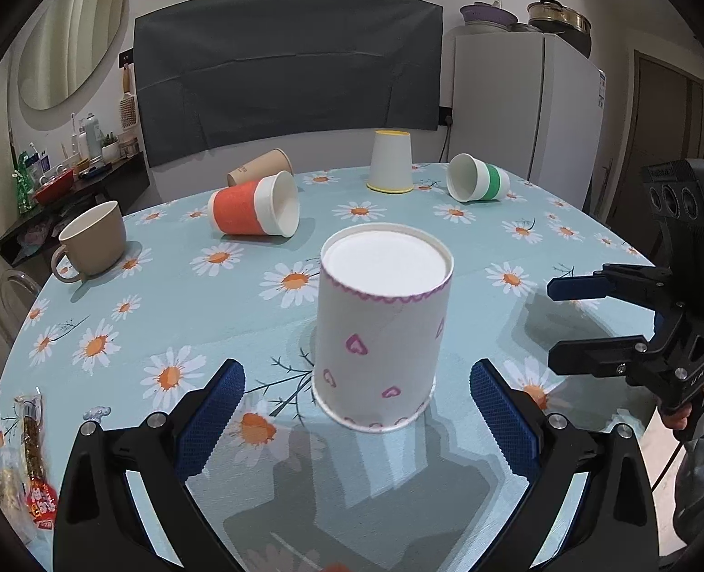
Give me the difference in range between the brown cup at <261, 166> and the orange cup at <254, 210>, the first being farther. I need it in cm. 10.7 centimetres
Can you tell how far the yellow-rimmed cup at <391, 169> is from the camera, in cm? 39.5 centimetres
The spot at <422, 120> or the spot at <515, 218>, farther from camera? the spot at <422, 120>
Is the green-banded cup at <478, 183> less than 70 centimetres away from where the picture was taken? yes
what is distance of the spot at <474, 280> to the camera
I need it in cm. 24.4 centimetres
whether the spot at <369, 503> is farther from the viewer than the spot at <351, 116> no
